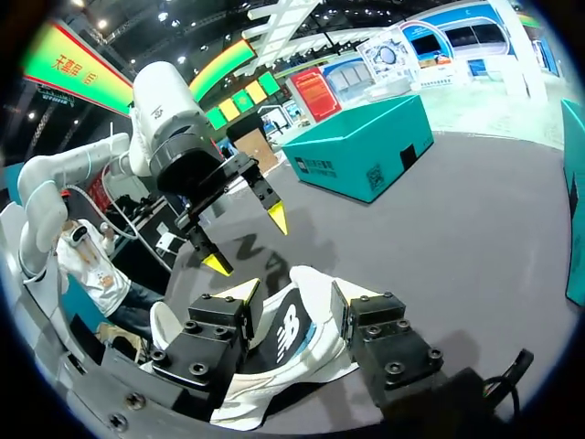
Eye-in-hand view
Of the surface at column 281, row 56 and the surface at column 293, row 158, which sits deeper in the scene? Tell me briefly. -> The surface at column 281, row 56 is deeper.
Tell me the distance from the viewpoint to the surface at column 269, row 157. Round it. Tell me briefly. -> Its depth is about 4.6 m.
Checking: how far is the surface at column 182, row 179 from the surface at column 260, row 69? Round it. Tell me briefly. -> Best guess: 8.0 m.
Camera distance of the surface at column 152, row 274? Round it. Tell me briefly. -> Roughly 1.6 m from the viewpoint.
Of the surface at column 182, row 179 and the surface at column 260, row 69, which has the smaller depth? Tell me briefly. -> The surface at column 182, row 179 is in front.
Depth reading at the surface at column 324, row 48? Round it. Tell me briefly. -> It's roughly 6.0 m from the lens.
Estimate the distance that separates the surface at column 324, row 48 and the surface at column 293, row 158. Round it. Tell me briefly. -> It's about 8.6 m.
